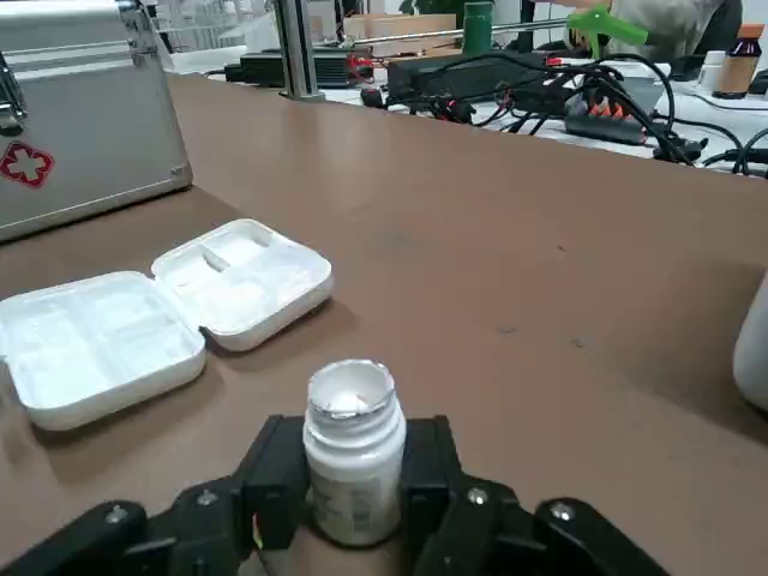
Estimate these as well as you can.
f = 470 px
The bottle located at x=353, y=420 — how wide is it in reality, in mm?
26 mm
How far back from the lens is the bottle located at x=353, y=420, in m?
0.121 m
